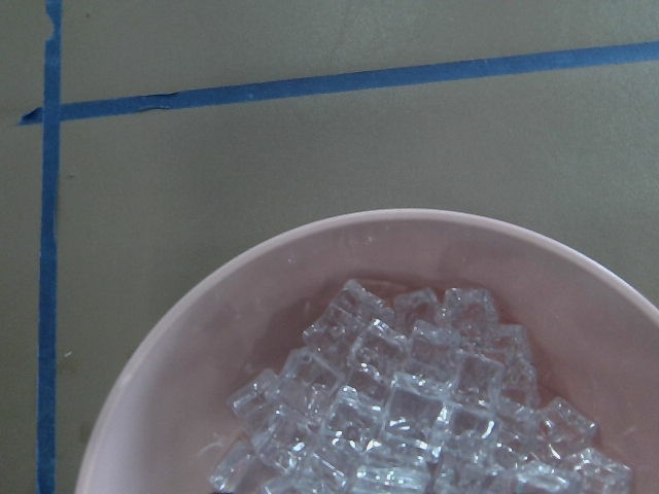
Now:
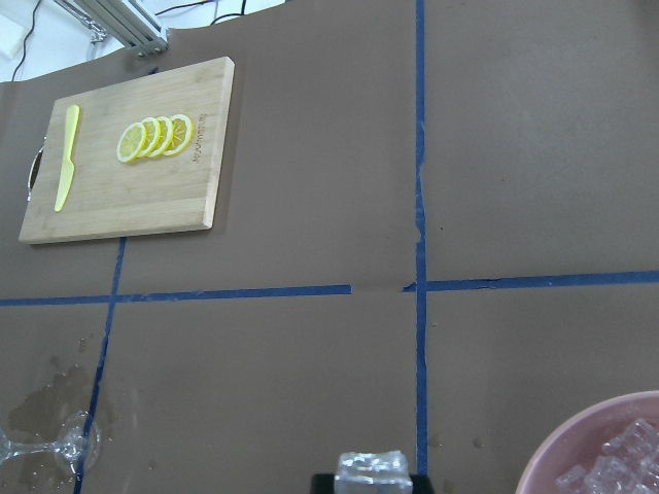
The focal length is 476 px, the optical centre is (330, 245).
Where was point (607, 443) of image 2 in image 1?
[309, 328]
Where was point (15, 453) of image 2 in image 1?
out of view
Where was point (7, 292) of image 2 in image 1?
out of view
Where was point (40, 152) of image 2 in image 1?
out of view
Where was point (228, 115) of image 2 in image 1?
out of view
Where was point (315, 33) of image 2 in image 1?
out of view
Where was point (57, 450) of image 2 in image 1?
out of view
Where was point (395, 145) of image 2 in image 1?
out of view
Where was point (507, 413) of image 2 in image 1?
hidden
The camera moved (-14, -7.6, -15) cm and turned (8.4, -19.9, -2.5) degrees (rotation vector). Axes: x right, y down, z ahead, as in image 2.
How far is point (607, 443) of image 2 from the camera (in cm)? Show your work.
In image 1: (309, 328)
Lens distortion: small
Without the rotation = (309, 328) rotated by (-8.4, 19.9, 2.5) degrees = (476, 411)
Parallax in x = 476 − 607 = -131 px
Pixels from centre = 476 − 330 = 146 px
Depth = (focal length × move right − pixels from centre × move ahead) ÷ parallax = (476 × (-14) − 146 × (-15)) ÷ (-131) = (-6664 − (-2190)) ÷ (-131) = -4474 ÷ (-131) = 34.2 cm
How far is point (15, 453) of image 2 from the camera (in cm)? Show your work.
In image 1: out of view, so can't triangulate
Estimated depth ≈ 59.2 cm
